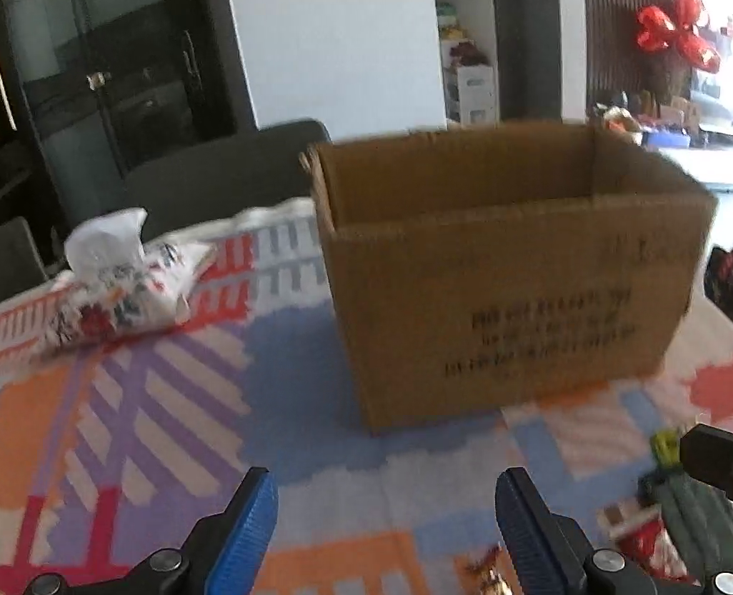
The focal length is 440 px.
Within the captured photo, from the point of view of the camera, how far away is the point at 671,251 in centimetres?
20.8

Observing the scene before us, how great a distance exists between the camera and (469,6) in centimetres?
311.6

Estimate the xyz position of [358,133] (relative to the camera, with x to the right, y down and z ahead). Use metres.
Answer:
(-0.027, -0.525, 1.333)

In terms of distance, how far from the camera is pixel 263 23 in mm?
1083

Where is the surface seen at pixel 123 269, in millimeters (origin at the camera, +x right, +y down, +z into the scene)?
(-257, -37, 416)

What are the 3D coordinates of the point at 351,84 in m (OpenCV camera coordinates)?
(-0.052, -0.659, 1.243)

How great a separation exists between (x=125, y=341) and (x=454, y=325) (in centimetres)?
35.3

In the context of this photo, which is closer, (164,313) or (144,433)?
(144,433)

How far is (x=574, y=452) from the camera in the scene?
0.240 meters

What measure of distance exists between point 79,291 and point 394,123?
1.143m

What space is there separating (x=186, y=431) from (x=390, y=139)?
26.1 centimetres

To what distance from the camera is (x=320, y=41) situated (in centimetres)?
114.8

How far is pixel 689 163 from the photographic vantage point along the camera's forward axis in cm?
191.2

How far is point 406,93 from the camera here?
128.5cm

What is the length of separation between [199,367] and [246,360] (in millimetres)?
44

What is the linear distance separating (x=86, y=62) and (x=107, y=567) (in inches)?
59.76

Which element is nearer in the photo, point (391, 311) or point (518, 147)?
point (391, 311)

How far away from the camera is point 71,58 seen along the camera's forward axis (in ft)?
3.489

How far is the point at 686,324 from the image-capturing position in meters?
0.315

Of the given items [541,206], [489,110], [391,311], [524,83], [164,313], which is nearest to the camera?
[541,206]

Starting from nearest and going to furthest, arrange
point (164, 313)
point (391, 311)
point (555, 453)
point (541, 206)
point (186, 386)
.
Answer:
point (541, 206) < point (391, 311) < point (555, 453) < point (186, 386) < point (164, 313)

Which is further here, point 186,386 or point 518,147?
point 186,386

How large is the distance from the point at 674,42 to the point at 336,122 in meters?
2.020
